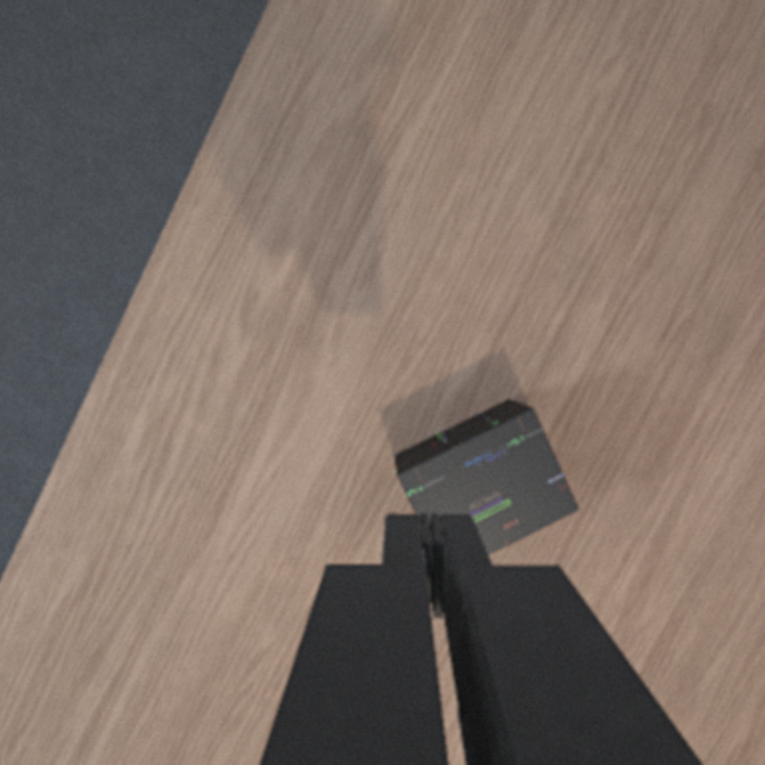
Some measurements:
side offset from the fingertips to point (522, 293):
right by 0.06 meters
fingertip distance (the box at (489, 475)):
0.09 meters
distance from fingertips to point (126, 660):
0.24 meters
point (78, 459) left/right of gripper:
left
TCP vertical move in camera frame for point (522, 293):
up
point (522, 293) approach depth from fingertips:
0.13 meters
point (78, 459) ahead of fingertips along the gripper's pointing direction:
0.12 meters
